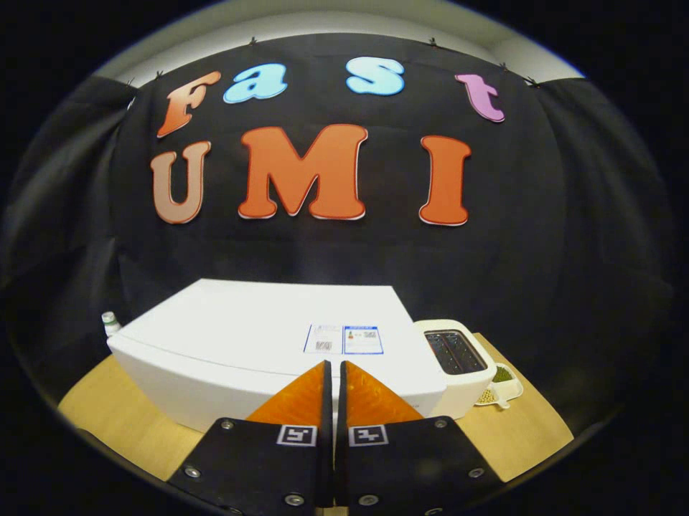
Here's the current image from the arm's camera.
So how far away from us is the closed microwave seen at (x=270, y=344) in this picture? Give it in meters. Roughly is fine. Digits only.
0.22
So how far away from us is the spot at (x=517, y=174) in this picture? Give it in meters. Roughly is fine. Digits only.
0.54
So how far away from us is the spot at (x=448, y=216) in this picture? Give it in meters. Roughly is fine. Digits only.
0.58
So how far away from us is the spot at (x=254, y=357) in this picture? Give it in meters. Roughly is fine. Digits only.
0.19
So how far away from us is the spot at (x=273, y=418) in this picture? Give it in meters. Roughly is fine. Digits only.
0.07
